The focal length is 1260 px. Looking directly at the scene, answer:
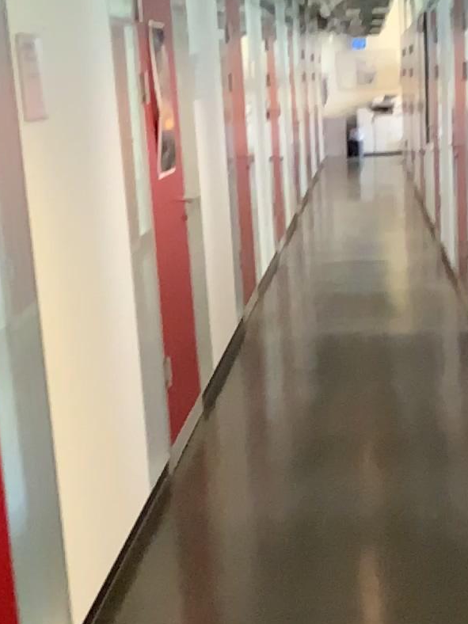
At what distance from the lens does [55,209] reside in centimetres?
368

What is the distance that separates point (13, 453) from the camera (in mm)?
3108

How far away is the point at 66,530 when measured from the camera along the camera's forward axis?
3.58m

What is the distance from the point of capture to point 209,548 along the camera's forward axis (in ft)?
14.3

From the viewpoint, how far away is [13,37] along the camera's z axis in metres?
3.43
